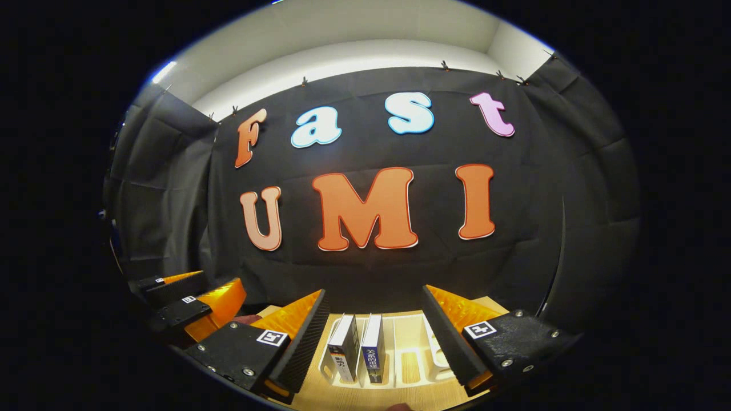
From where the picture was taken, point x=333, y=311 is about 69.4 centimeters away.
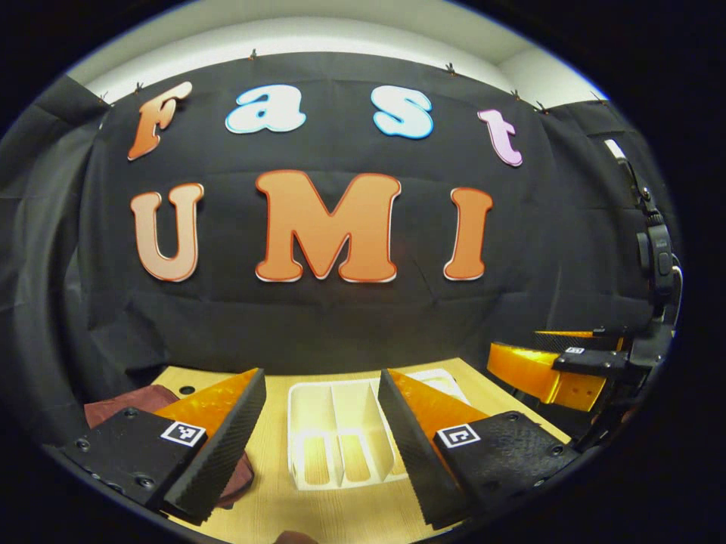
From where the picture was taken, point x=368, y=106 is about 55.5 centimeters away.
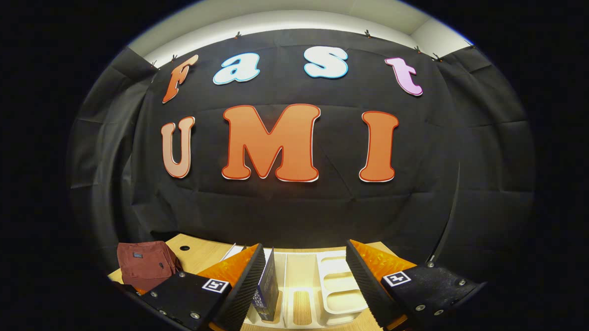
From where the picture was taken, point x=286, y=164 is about 54.0 centimeters away.
